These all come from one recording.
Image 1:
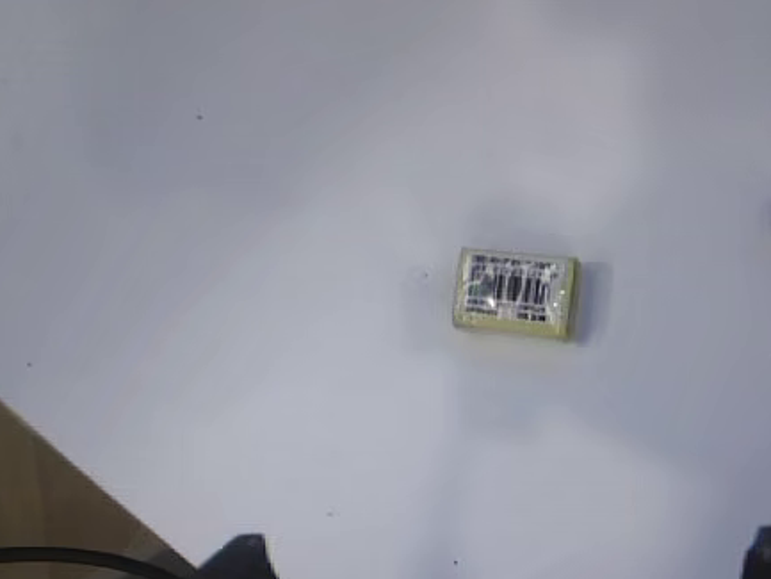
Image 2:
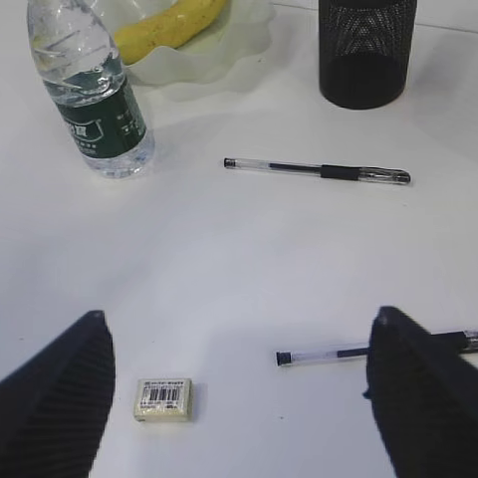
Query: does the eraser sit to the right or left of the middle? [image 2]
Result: left
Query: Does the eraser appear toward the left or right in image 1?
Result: right
